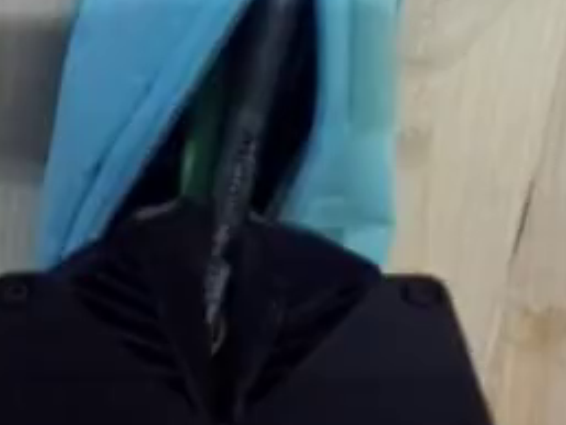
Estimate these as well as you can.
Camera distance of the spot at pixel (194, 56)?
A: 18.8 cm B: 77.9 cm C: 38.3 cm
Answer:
A
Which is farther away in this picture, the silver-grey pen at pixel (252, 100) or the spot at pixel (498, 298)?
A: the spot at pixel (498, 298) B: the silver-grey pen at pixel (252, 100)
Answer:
A
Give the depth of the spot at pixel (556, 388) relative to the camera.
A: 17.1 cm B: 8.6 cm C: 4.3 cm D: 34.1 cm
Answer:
D
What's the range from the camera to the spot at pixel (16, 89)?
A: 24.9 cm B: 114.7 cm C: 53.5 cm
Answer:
A
